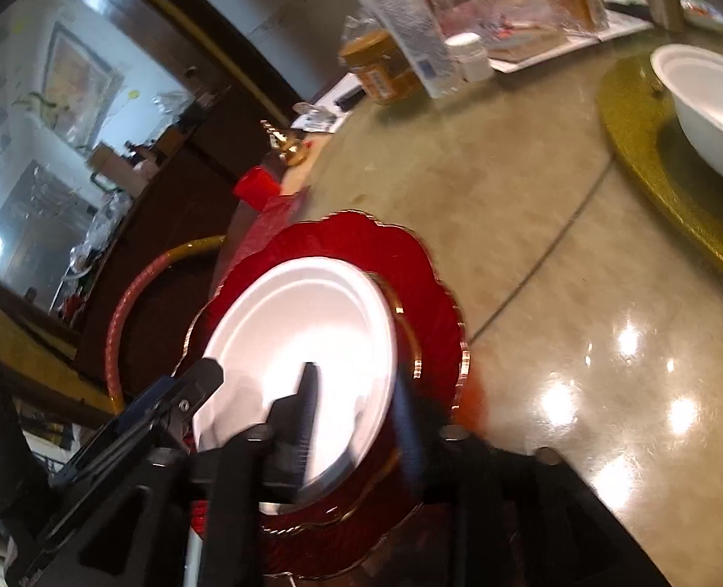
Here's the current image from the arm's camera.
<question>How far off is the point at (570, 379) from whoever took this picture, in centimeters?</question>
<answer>14.2 cm or so.</answer>
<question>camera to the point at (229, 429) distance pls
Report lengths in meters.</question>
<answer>It's 0.163 m away.</answer>
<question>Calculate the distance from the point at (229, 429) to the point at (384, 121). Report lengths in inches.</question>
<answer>It's about 14.8 in.</answer>
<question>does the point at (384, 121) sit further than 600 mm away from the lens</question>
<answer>nope</answer>
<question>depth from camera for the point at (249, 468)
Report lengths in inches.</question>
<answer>Roughly 2.5 in.</answer>
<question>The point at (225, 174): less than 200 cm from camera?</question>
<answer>yep</answer>
